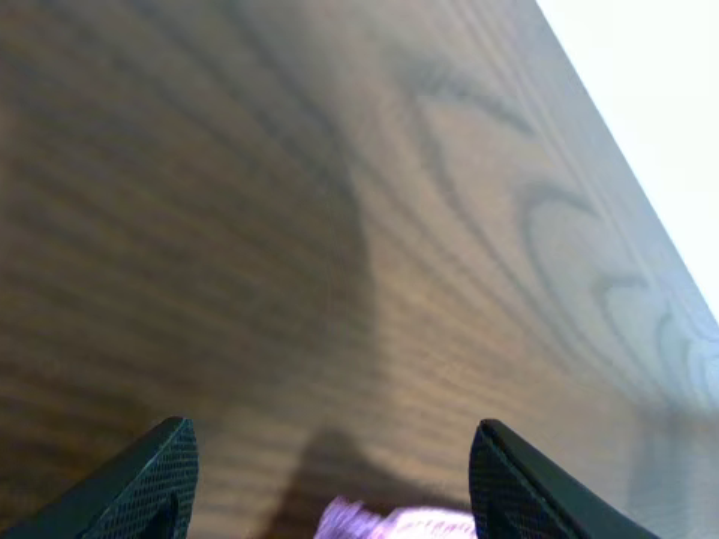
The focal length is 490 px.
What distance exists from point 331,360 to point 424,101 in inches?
3.71

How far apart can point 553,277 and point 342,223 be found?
0.483ft

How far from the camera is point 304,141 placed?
12.9 cm

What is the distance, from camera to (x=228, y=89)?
0.368 ft

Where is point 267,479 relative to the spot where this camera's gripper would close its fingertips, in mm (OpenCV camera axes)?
(-16, 18, 24)

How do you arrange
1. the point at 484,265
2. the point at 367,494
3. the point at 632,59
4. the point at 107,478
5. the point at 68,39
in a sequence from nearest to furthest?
the point at 107,478 → the point at 68,39 → the point at 367,494 → the point at 484,265 → the point at 632,59

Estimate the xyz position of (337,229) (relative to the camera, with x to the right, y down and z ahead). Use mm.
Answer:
(-6, -11, 138)

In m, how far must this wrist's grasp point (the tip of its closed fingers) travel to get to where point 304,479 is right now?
0.040

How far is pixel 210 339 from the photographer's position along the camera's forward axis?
108 millimetres

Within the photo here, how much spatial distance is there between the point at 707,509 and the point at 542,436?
0.443 metres

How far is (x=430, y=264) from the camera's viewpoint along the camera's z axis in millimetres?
170

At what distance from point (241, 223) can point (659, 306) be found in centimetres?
38.5

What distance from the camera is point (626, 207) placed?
335 millimetres

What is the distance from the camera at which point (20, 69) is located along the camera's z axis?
0.081 m

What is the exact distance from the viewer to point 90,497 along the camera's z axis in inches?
2.37

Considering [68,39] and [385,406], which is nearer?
[68,39]

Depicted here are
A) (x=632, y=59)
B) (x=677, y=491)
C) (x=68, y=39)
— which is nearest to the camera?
(x=68, y=39)

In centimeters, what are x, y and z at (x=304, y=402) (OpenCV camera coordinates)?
(-1.5, 3.5, 12.8)

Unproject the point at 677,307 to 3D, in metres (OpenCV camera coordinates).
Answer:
(0.278, 0.034, 0.440)

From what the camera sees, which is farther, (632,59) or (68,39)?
(632,59)

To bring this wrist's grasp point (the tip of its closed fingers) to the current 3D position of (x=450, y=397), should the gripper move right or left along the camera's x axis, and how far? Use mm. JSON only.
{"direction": "right", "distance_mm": 39}

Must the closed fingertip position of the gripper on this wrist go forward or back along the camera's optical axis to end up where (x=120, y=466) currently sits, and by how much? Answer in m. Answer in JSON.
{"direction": "back", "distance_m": 0.026}

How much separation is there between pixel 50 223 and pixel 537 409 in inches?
8.40

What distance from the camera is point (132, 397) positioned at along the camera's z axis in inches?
3.75

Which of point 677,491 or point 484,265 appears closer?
point 484,265

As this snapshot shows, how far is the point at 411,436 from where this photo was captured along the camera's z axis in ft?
0.530
